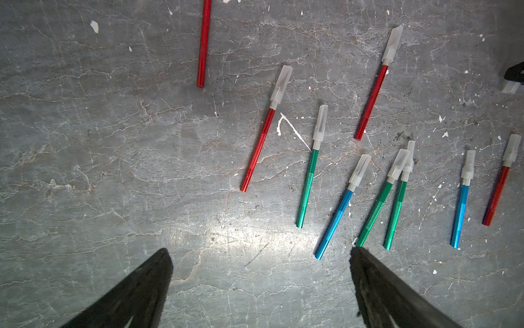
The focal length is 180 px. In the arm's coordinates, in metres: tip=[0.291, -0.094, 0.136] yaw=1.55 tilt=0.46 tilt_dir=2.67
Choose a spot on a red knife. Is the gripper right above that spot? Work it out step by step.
Red knife: pixel (281, 84)
Spot straight below the gripper: (239, 196)
Error right in the image ≈ 0.049 m
Error up in the image ≈ 0.120 m
Image right, in the arm's axes = (cos(yaw), sin(yaw)) = (cos(1.55), sin(1.55)) = (0.021, 1.000)
Image up, in the arm's axes = (-sin(yaw), cos(yaw)) = (-1.000, 0.021)
Move = error right × image right + error up × image up = 0.049 × (0.021, 1.000) + 0.120 × (-1.000, 0.021) = (-0.119, 0.052) m
New position = tip + move = (0.291, -0.094) + (-0.119, 0.052) = (0.172, -0.042) m
Distance to move = √((-0.119)² + 0.052²) = 0.130 m
Lined up (within 0.02 m)? 0.130 ≥ 0.02, so no
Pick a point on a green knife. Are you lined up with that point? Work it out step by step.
Green knife: pixel (320, 122)
Spot straight below the gripper: (239, 196)
Error right in the image ≈ 0.096 m
Error up in the image ≈ 0.080 m
Image right, in the arm's axes = (cos(yaw), sin(yaw)) = (cos(1.55), sin(1.55)) = (0.021, 1.000)
Image up, in the arm's axes = (-sin(yaw), cos(yaw)) = (-1.000, 0.021)
Move = error right × image right + error up × image up = 0.096 × (0.021, 1.000) + 0.080 × (-1.000, 0.021) = (-0.078, 0.098) m
New position = tip + move = (0.291, -0.094) + (-0.078, 0.098) = (0.213, 0.004) m
Distance to move = √((-0.078)² + 0.098²) = 0.125 m
Lined up (within 0.02 m)? 0.125 ≥ 0.02, so no
